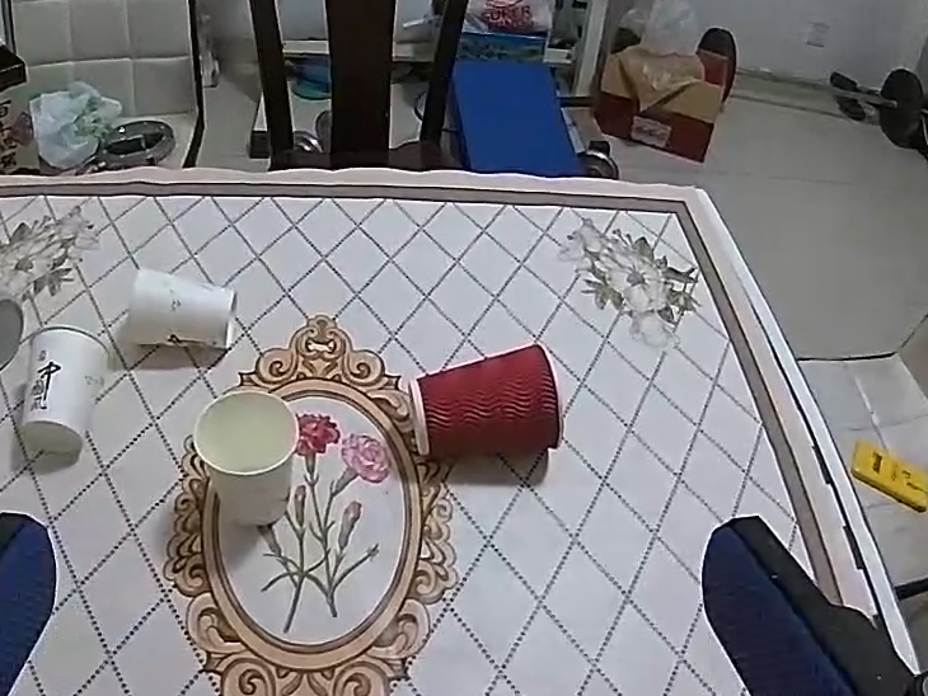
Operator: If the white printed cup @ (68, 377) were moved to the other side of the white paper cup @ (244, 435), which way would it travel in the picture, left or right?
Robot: right
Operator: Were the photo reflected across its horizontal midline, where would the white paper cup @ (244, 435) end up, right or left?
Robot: left
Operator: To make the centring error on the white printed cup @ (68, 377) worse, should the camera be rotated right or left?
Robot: right
